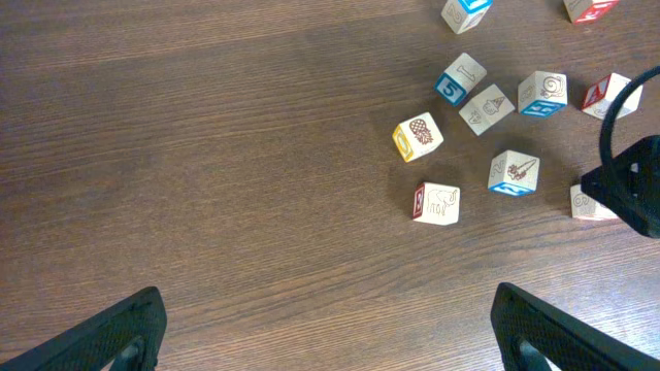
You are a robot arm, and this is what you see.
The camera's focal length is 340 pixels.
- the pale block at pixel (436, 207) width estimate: 36 mm
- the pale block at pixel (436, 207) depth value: 278 mm
